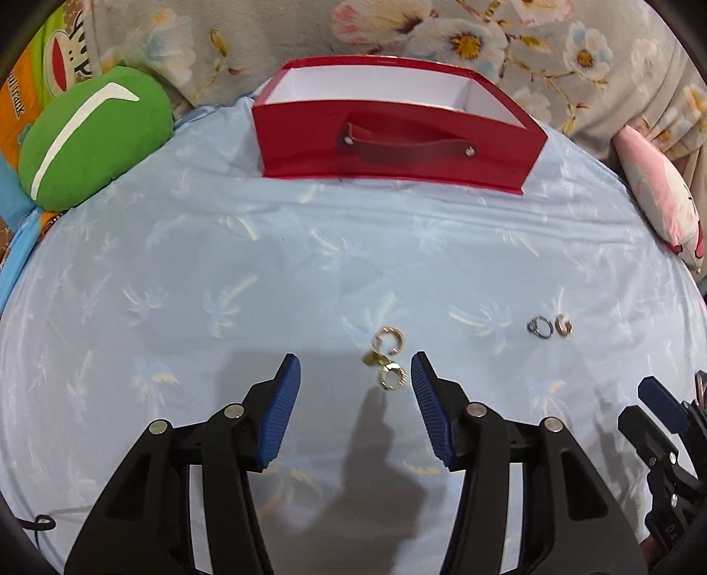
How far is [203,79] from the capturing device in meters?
0.368

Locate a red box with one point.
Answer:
(398,142)

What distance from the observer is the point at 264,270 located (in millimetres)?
197

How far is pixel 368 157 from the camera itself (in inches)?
9.67

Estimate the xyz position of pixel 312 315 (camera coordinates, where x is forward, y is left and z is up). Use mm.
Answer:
(175, 27, -18)

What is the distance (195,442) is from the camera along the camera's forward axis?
2.54 inches

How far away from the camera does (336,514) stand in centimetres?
10.2

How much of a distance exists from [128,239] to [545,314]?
407 millimetres

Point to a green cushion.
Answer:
(93, 142)

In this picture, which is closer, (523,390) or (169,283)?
(523,390)

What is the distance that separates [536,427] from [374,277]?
147 mm

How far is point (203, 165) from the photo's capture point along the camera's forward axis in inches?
11.29

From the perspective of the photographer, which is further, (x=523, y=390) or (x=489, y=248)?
(x=489, y=248)

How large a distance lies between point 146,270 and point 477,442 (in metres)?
0.262

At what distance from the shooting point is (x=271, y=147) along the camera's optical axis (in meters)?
0.247

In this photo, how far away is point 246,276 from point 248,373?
76mm

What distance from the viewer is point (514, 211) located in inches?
10.31

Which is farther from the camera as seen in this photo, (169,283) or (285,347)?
(169,283)

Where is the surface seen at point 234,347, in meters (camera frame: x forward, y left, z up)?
(0.157, 0.075, -0.038)
